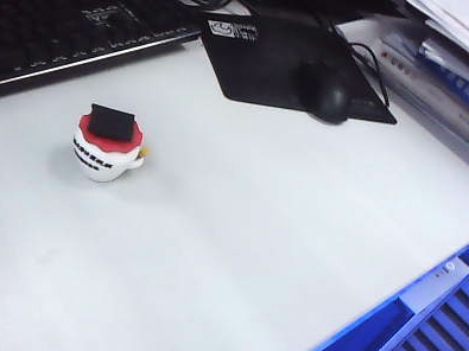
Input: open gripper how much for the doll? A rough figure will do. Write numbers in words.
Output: Fifty-five millimetres
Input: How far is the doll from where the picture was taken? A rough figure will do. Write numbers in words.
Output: Four hundred thirteen millimetres
